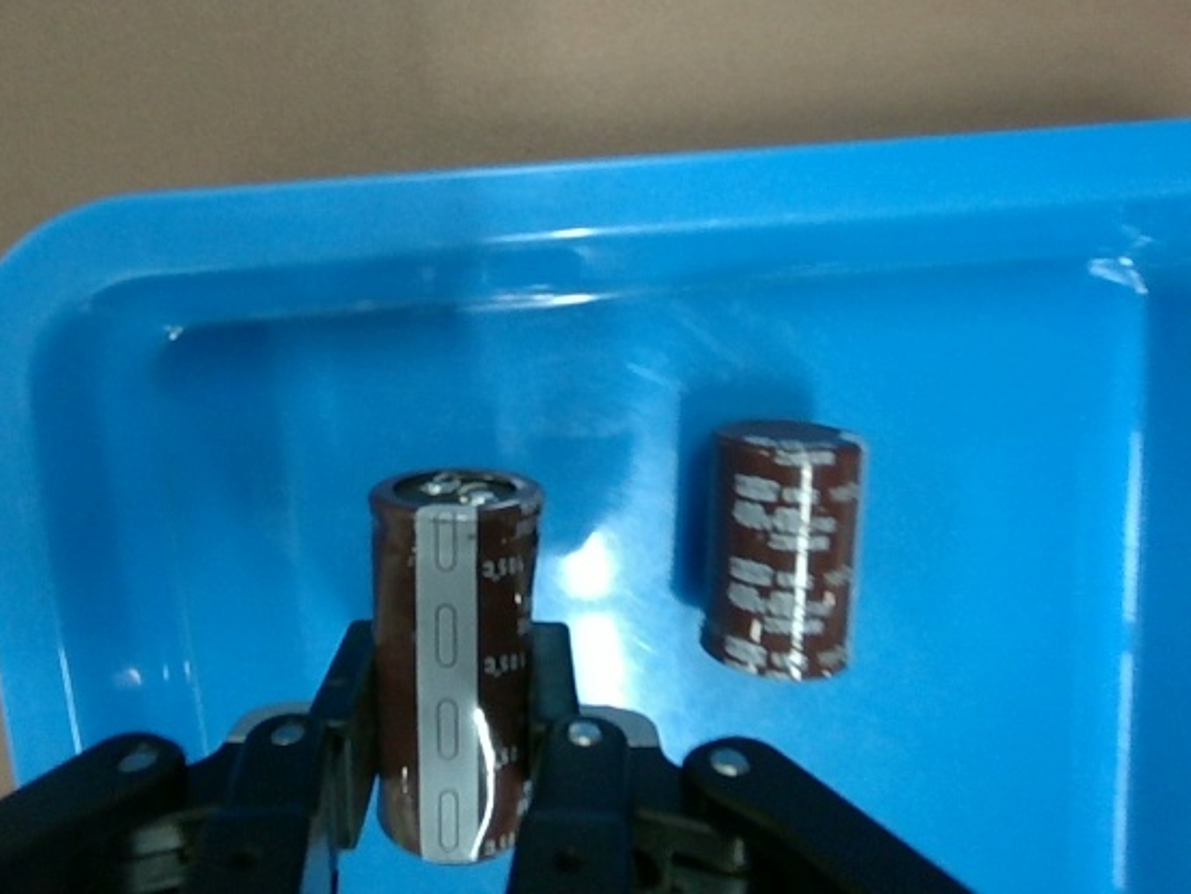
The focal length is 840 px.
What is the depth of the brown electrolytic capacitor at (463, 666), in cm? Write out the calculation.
True size ≈ 2.5 cm
Endpoints: (377, 666), (528, 666)
Size in the image = 528 - 377 = 151 px
Distance from the camera = focal length · true size / size in the image = 840 · 2.5 / 151 = 13.9 cm
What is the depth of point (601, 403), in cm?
17.8
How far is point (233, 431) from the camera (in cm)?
17.2
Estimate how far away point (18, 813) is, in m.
0.099
